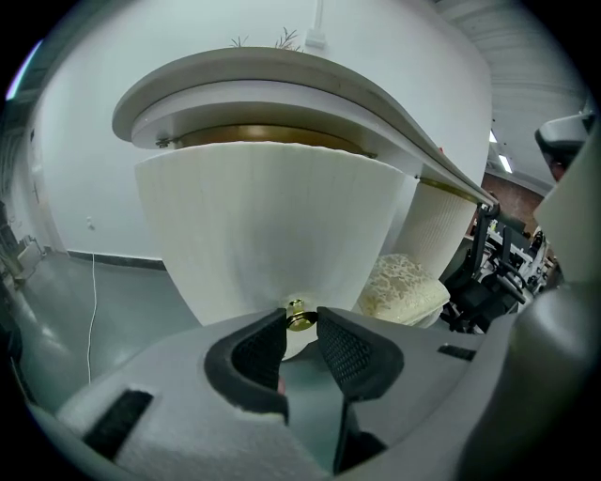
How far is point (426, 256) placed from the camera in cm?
47.8

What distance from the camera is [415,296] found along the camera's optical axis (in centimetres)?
31.8

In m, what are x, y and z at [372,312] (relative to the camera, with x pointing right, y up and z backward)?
(0.173, -0.176, -0.296)

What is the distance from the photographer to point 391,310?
11.43 inches

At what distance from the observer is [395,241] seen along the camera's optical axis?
67.2 centimetres

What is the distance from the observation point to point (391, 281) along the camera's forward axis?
370 millimetres

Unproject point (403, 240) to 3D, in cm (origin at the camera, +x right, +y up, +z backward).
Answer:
(49.6, -0.5, -59.4)

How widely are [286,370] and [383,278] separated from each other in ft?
1.706

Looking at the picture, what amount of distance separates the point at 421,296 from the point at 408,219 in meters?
0.400

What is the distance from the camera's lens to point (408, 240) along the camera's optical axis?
56.0 centimetres

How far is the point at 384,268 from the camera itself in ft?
1.399

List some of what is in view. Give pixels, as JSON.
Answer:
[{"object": "small gold knob", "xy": [299, 317]}]

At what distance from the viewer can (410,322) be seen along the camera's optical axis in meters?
0.288

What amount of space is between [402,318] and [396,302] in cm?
4.1
